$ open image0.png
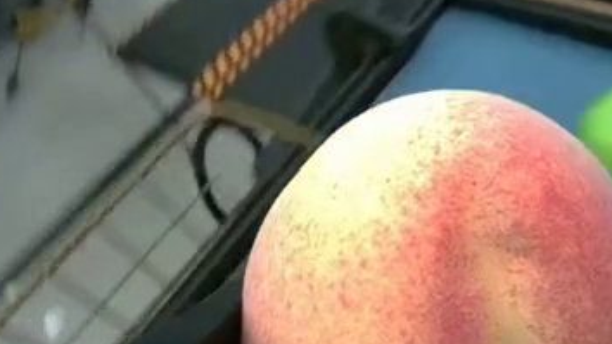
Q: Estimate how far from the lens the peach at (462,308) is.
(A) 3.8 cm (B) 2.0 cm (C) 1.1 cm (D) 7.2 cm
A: D
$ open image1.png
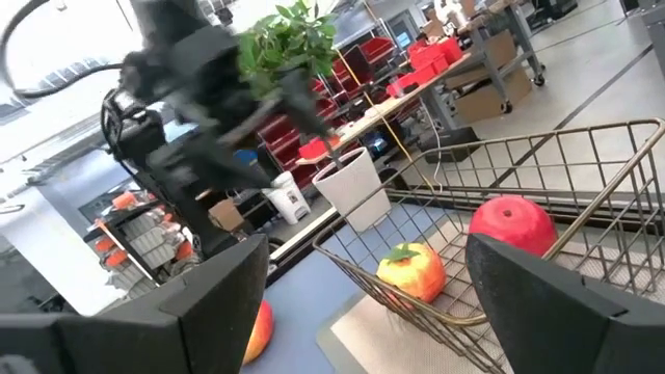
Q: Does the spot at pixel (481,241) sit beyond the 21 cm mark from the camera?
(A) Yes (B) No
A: B
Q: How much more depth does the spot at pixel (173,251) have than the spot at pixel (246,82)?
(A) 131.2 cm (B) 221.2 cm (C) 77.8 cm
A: B
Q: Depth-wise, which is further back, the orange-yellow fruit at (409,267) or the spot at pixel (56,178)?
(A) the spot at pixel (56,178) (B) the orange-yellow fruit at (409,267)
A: A
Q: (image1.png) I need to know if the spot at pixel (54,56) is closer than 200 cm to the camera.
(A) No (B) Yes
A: A
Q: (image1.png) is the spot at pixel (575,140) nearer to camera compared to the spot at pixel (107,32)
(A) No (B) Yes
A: B
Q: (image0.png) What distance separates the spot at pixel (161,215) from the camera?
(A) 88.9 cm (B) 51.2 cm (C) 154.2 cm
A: C
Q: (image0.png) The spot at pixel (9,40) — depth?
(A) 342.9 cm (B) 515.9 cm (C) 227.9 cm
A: C
